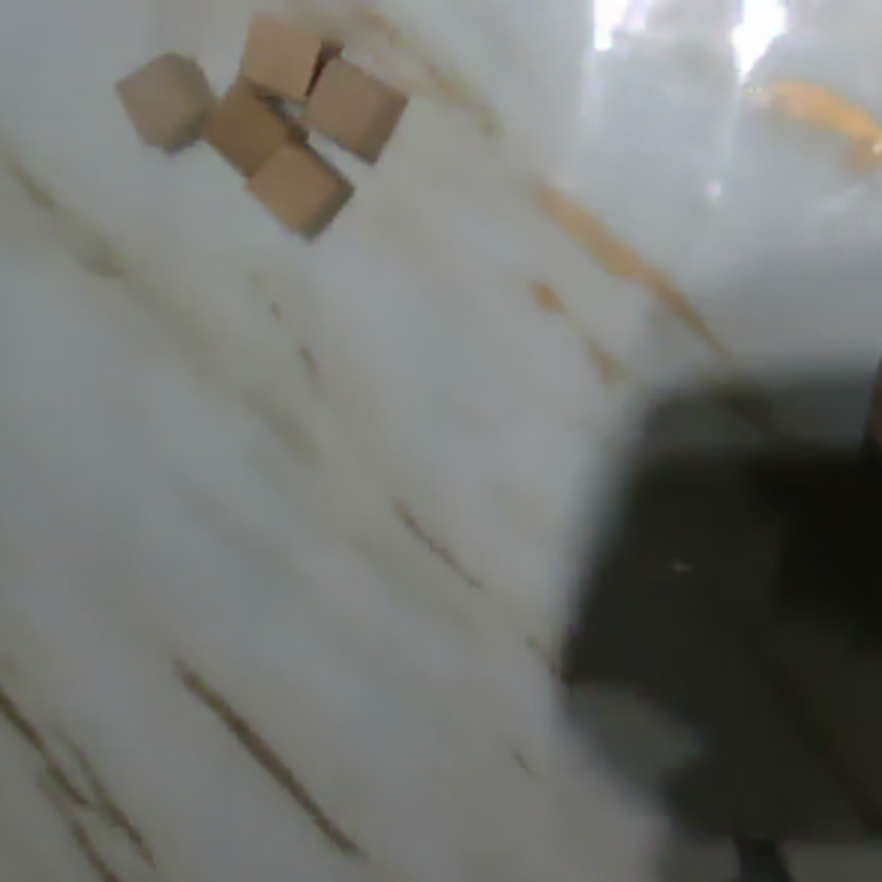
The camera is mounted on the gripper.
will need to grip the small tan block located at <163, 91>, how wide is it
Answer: 0.024 meters
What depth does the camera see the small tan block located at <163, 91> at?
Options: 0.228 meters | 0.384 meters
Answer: 0.384 meters
